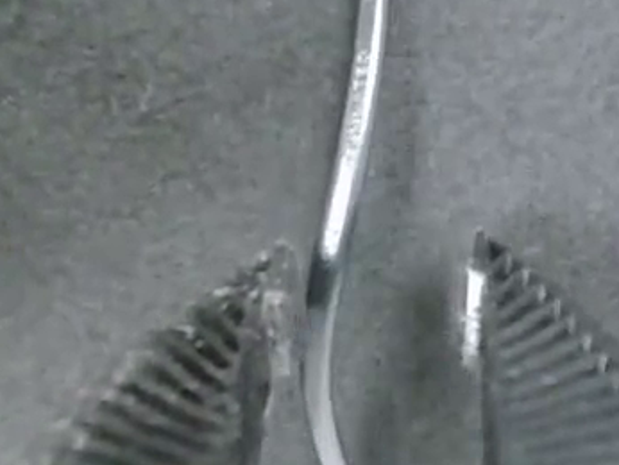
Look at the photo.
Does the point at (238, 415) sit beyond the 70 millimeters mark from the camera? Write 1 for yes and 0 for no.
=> 1
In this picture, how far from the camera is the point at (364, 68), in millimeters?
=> About 136 millimeters.
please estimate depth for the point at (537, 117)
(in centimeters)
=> 14.0 centimeters or so.
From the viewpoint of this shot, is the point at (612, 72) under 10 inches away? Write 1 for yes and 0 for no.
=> 1
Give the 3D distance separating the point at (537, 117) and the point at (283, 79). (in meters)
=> Around 0.045 meters, point to point.
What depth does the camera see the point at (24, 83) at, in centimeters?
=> The camera is 13.6 centimeters from the point at (24, 83).
